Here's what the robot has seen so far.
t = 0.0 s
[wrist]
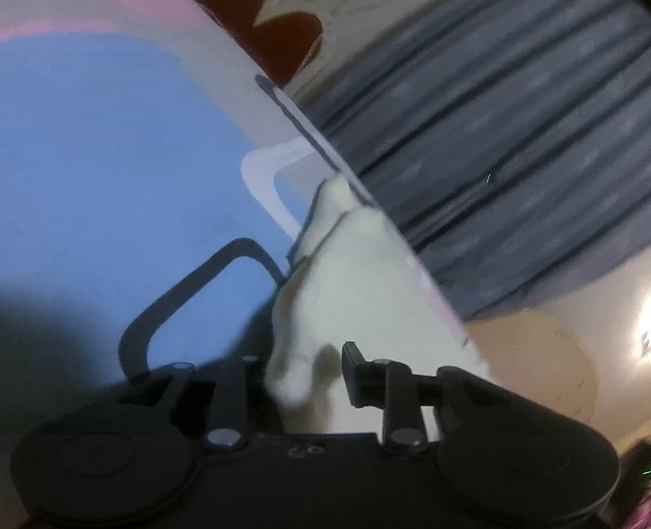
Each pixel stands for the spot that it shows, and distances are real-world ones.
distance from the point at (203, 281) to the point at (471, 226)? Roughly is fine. 1168 millimeters
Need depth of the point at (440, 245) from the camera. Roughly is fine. 1156 millimeters
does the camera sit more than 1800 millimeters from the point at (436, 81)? nope
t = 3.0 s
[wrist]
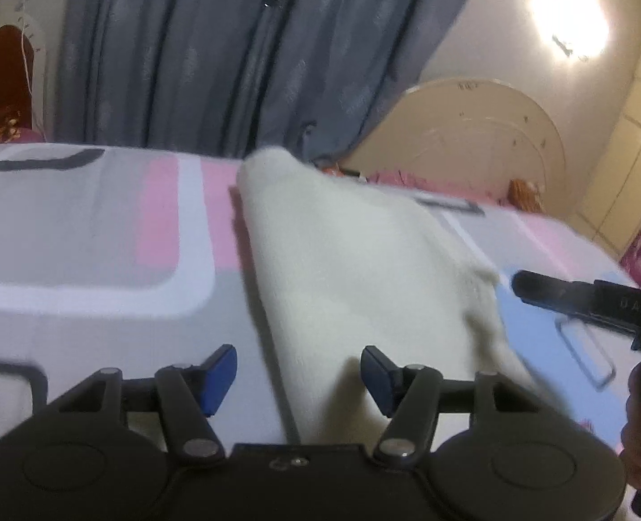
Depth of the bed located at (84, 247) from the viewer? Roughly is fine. 178 millimeters
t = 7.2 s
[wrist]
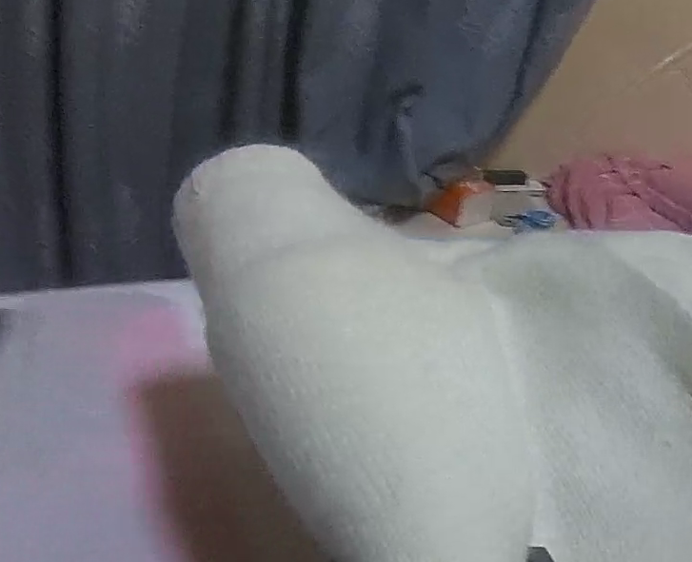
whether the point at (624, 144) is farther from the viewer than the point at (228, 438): yep
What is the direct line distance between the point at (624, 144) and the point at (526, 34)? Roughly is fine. 386 millimeters
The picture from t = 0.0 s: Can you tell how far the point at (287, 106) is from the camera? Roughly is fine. 340 millimeters
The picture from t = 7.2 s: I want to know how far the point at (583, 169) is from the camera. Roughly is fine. 1289 millimeters
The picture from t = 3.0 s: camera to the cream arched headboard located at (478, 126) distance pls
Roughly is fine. 1333 millimeters
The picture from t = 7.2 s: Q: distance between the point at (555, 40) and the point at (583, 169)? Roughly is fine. 304 millimeters
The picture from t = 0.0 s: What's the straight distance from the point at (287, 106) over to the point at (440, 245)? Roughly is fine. 963 millimeters
